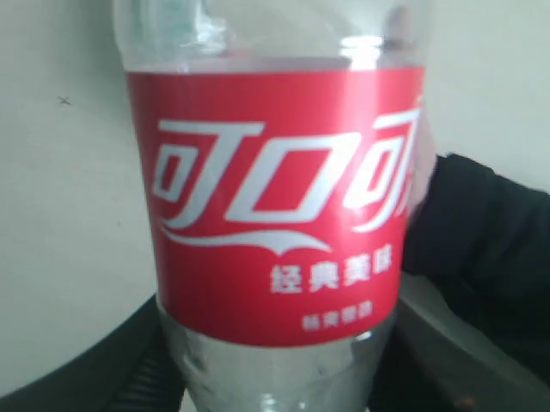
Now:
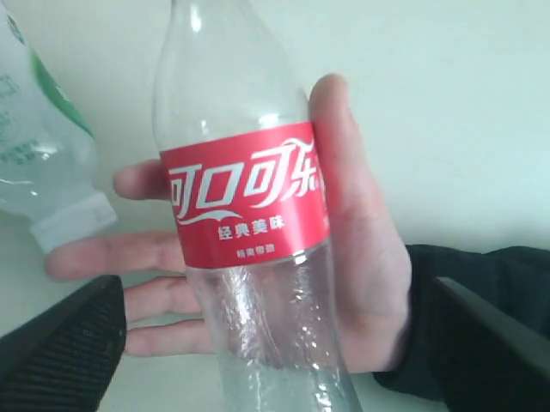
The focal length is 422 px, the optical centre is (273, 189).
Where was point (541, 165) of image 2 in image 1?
[536, 141]
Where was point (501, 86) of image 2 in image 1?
[517, 73]
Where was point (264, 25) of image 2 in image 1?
out of view
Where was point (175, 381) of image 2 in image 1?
hidden
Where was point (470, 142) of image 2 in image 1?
[485, 112]
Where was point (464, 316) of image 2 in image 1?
on the gripper
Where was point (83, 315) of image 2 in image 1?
on the gripper
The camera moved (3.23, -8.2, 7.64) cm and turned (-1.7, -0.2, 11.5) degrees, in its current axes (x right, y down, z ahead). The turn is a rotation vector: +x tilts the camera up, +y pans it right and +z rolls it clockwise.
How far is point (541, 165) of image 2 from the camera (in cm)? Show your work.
In image 1: (536, 141)
Lens distortion: small
With the camera's turn undone = (536, 141) rotated by (1.7, 0.2, -11.5) degrees = (523, 76)
Disparity in y = 76 − 165 = -89 px
Pixels from centre = 76 − 189 = -113 px
Depth = (focal length × move down − pixels from centre × move ahead) ÷ disparity = (422 × (-8.2) − (-113) × 7.64) ÷ (-89) = (-3460.4 − (-863.32)) ÷ (-89) = -2597.08 ÷ (-89) = 29.2 cm
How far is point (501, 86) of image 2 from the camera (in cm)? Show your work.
In image 1: (517, 73)
Lens distortion: small
With the camera's turn undone = (517, 73) rotated by (1.7, 0.2, -11.5) degrees = (492, 12)
Disparity in y = 12 − 86 = -74 px
Pixels from centre = 12 − 189 = -177 px
Depth = (focal length × move down − pixels from centre × move ahead) ÷ disparity = (422 × (-8.2) − (-177) × 7.64) ÷ (-74) = (-3460.4 − (-1352.28)) ÷ (-74) = -2108.12 ÷ (-74) = 28.5 cm
